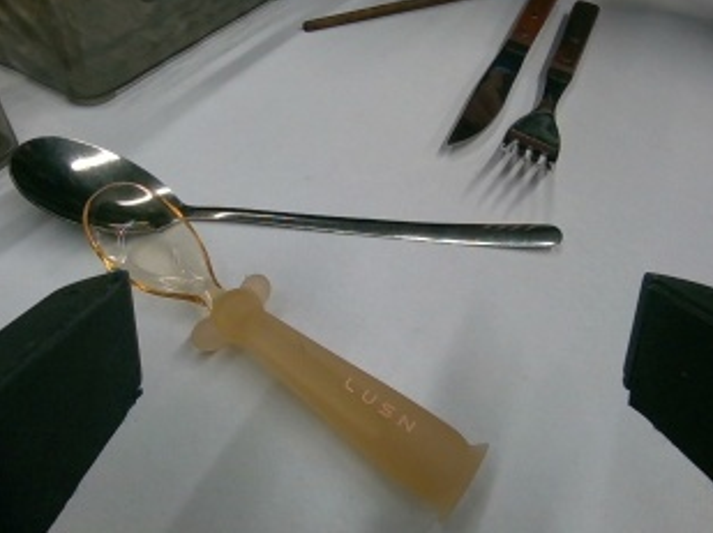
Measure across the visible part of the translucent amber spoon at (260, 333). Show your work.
Physical size ≈ 13.0 cm
Edges: (88, 201), (465, 491)
Apparent size = √((465 - 88)² + (491 - 201)²) = 476 px
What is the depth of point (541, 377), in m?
0.15
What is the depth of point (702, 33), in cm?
32.6
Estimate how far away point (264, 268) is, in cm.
16.2
